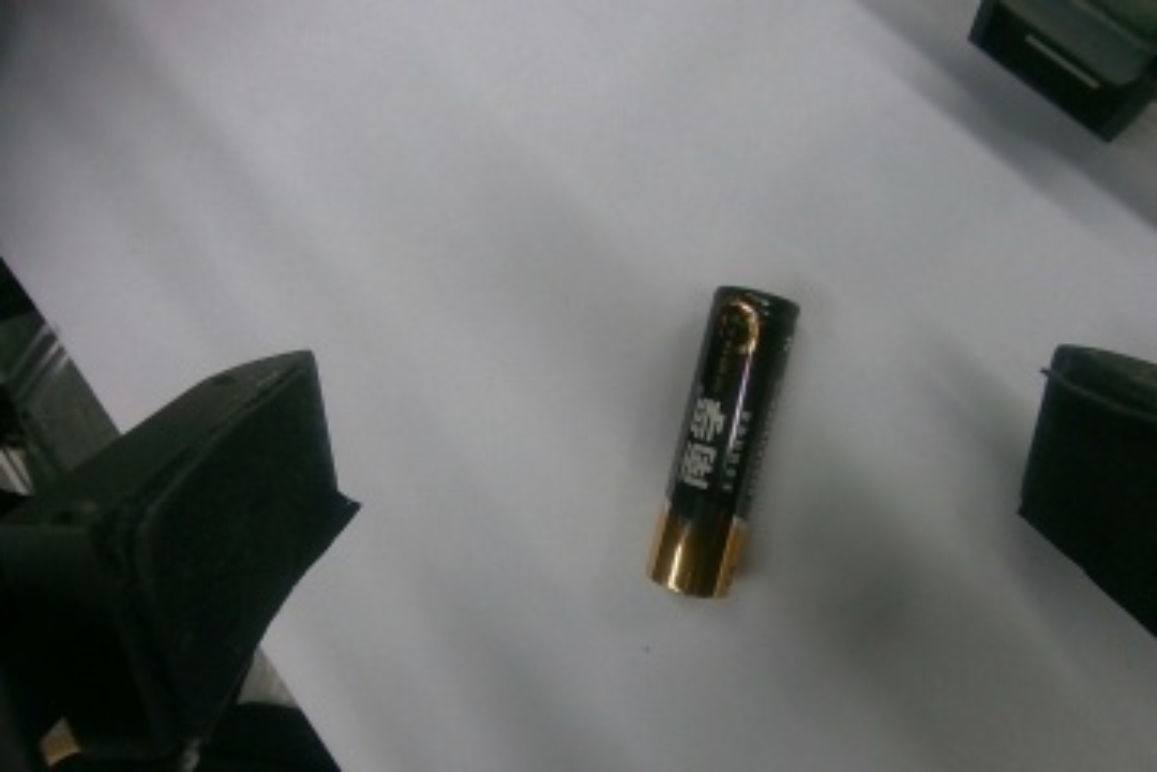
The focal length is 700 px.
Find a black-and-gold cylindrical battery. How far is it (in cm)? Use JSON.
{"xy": [753, 323], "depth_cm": 10.9}
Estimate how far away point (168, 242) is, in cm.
16.5
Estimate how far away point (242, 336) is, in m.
0.156
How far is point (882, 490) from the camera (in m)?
0.114
